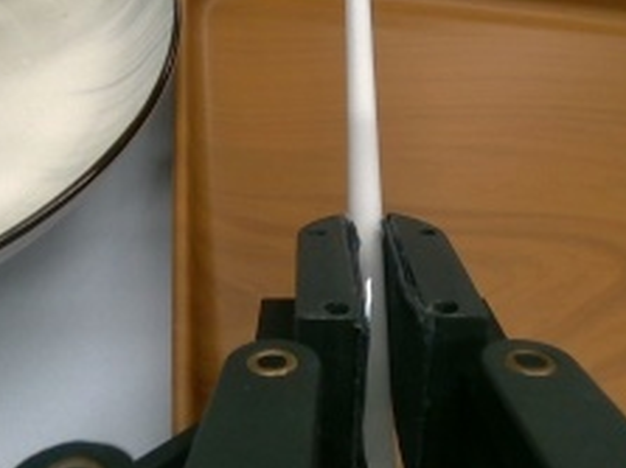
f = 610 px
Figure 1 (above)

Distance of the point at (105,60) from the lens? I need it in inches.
6.0 inches

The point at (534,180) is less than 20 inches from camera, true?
Yes

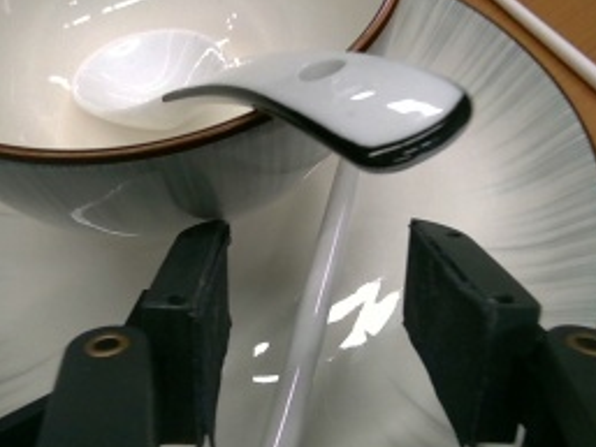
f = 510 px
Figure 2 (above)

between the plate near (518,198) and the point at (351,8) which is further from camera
The plate near (518,198)

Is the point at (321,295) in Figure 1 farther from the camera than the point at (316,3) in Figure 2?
No

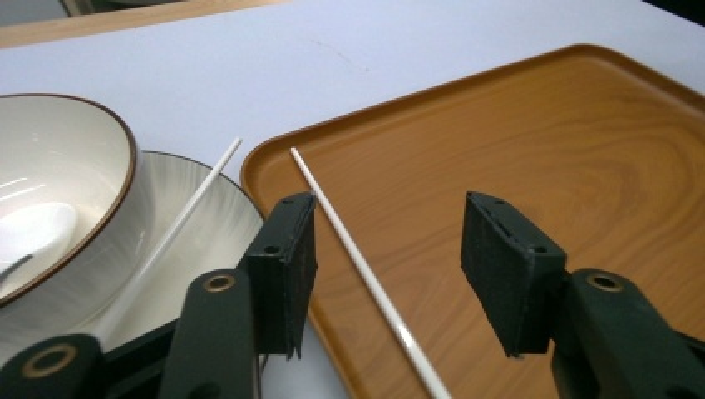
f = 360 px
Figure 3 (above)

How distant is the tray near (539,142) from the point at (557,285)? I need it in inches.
9.1 inches

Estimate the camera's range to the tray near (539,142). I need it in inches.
10.6 inches

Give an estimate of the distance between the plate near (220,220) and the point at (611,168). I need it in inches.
10.5 inches

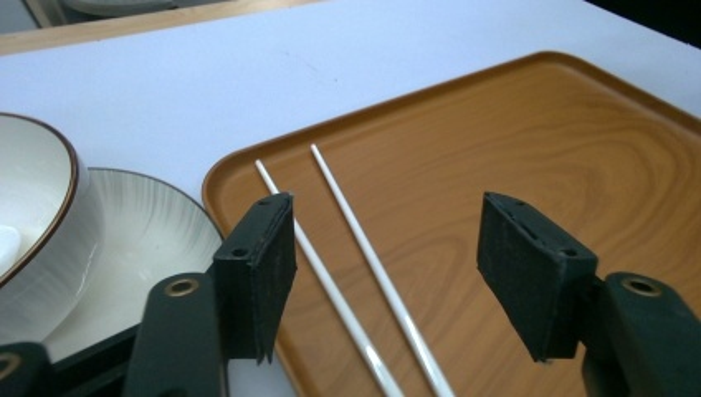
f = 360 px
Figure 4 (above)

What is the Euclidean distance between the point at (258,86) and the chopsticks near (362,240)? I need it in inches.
7.0 inches

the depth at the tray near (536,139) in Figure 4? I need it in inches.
11.1 inches

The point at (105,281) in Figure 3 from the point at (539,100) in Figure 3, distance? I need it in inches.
12.8 inches

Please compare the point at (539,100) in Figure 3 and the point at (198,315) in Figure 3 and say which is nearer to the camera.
The point at (198,315) in Figure 3

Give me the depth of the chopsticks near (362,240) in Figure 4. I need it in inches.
8.1 inches

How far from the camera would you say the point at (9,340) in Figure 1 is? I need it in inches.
4.7 inches

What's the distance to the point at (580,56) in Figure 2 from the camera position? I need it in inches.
7.1 inches

